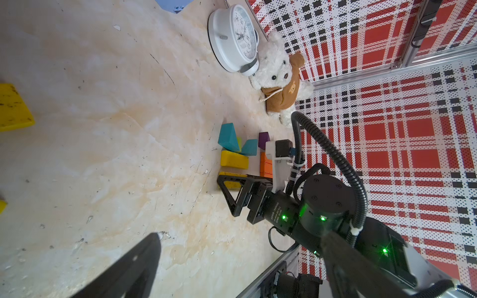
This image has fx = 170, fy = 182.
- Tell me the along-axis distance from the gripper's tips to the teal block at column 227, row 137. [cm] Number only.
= 24.4
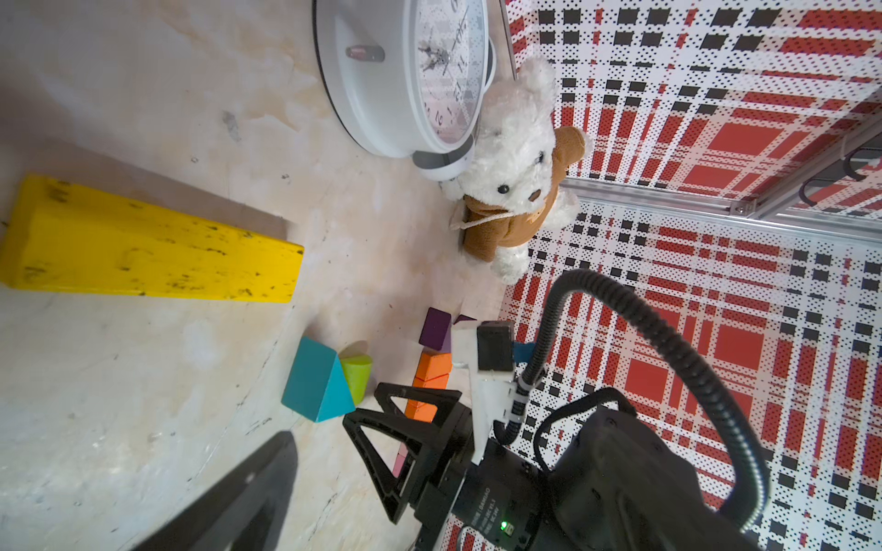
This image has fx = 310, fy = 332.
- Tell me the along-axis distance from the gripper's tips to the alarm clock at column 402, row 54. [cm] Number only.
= 11.1
